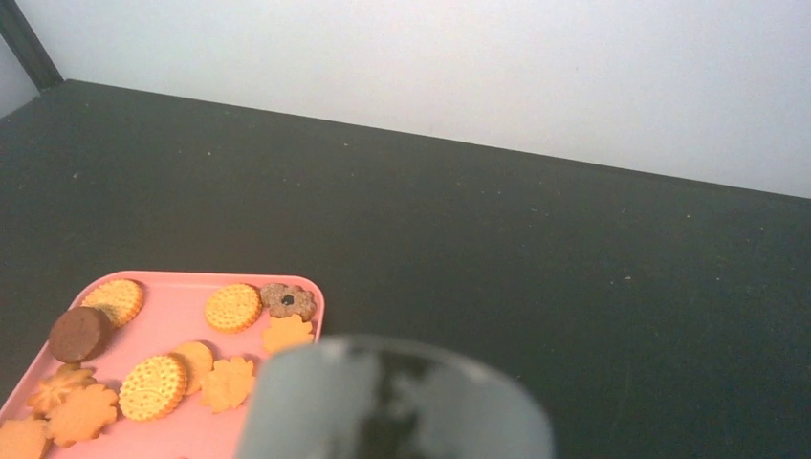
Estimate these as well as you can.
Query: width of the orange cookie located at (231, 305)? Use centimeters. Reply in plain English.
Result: About 4.8 cm, judging by the image.
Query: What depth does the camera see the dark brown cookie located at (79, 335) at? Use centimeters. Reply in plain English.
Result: Roughly 32.2 cm.
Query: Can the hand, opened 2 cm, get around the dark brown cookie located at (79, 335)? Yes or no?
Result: No
